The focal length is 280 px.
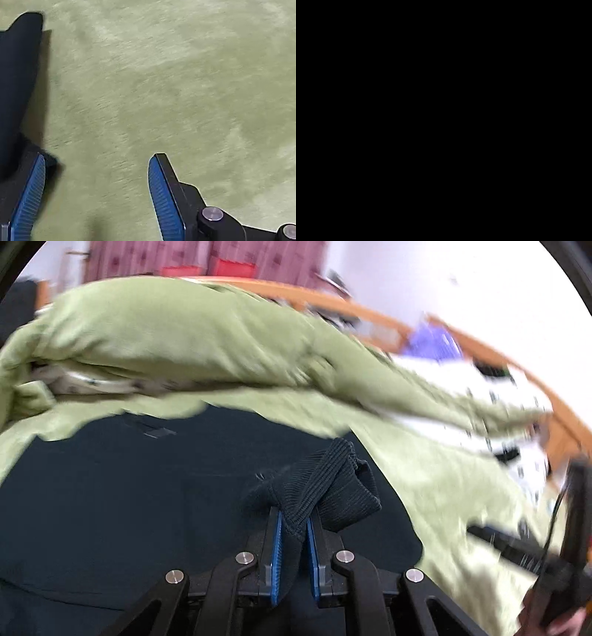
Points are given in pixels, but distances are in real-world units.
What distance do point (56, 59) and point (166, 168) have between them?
0.770 feet

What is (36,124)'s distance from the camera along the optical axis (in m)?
0.24

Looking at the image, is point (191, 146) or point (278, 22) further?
point (278, 22)

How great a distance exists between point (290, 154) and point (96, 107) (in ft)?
0.57

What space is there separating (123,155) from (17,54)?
160mm

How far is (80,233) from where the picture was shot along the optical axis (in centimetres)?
18.0

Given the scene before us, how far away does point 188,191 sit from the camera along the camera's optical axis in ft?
0.30

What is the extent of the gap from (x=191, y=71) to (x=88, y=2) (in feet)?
0.65

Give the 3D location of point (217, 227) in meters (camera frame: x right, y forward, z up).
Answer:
(0.020, 0.072, -0.029)

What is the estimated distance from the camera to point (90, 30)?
0.32 meters

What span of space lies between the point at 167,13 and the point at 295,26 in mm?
165

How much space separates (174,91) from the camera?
25.3cm

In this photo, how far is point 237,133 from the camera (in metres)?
0.22

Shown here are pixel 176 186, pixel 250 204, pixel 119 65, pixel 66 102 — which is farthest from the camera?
pixel 119 65

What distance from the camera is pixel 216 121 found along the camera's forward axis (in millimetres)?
229

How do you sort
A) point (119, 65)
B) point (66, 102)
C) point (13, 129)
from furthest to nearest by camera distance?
point (119, 65) → point (66, 102) → point (13, 129)

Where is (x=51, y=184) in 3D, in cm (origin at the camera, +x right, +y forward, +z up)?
(-7.3, 20.4, -5.1)

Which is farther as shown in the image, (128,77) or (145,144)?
(128,77)

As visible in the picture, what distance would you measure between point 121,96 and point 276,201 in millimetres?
161

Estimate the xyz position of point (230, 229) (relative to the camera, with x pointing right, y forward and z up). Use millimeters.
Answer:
(24, 72, -30)

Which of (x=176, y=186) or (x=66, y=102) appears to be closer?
(x=176, y=186)

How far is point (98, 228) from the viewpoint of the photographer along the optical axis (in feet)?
0.60

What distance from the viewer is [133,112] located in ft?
0.79
